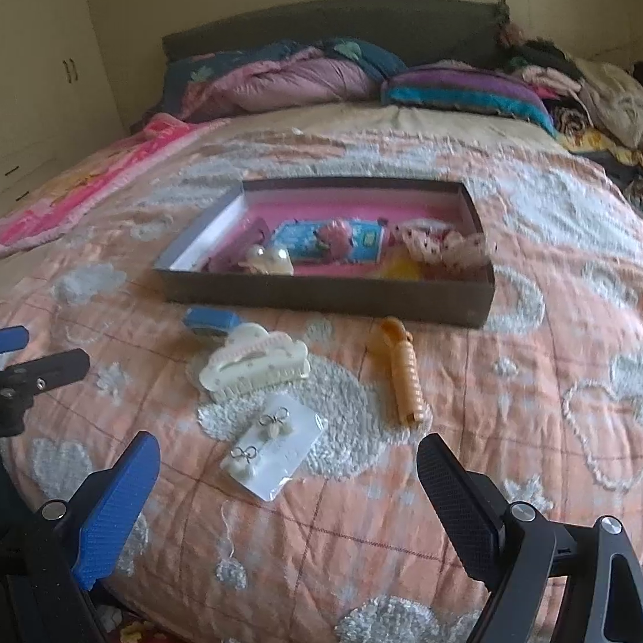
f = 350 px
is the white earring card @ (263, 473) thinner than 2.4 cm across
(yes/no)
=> no
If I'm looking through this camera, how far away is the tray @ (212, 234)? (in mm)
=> Close to 407 mm.
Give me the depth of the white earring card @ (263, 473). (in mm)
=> 196 mm, roughly.
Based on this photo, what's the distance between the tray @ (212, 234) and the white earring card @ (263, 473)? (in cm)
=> The distance is about 30.6 cm.
